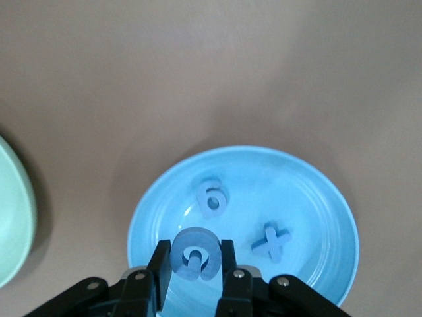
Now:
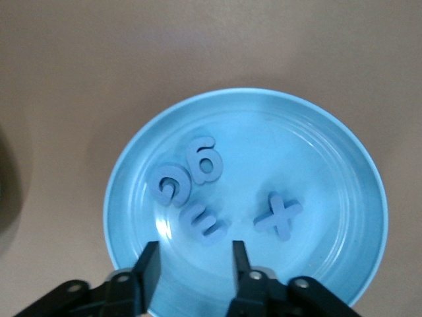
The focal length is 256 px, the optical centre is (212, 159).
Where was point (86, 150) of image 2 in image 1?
[111, 186]
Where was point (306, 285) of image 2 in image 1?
on the gripper
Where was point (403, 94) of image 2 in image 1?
[375, 151]
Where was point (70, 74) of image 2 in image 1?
[100, 123]
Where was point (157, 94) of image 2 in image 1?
[174, 143]
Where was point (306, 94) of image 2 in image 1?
[297, 148]
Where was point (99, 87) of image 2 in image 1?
[125, 135]
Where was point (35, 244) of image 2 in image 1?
[62, 261]
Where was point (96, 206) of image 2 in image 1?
[117, 231]
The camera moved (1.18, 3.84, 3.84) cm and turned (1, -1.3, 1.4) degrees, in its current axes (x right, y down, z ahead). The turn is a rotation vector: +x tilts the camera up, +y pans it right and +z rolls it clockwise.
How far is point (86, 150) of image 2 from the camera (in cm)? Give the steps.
In image 1: (111, 186)
Lens distortion: small
With the camera's turn undone = (111, 186) rotated by (-1, 1.3, -1.4) degrees = (118, 193)
Parallax in y = 193 - 150 = 43 px
Pixels from centre = 193 - 159 = 34 px
Depth = (focal length * move down - pixels from centre * move ahead) / parallax = (256 * 3.84 - 34 * 3.84) / 43 = (983.04 - 130.56) / 43 = 852.48 / 43 = 19.8 cm
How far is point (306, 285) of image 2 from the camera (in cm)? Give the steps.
In image 1: it moves with the camera, so can't triangulate
Depth by eye ~ 10.4 cm
